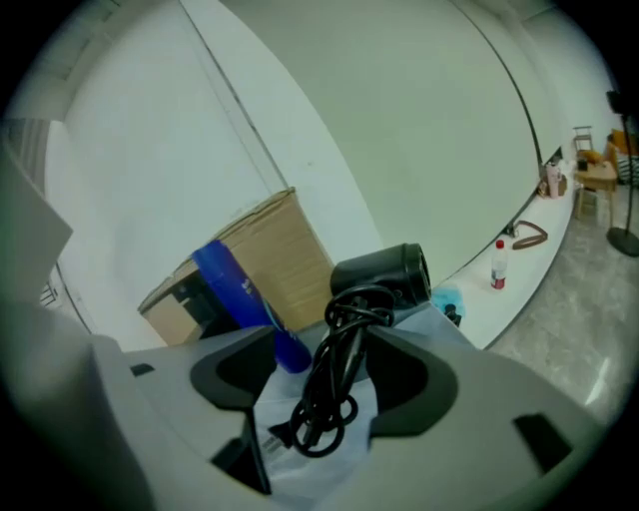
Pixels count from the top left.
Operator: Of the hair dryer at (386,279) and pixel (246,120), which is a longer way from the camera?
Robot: Pixel (246,120) is further.
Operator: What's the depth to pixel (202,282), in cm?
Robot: 15 centimeters from the camera.
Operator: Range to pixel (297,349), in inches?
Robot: I'd estimate 7 inches.
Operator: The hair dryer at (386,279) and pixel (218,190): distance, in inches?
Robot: Estimated: 12 inches.
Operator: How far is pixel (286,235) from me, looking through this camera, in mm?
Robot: Approximately 221 millimeters.
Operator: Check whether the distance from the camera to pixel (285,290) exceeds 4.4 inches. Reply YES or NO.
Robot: YES
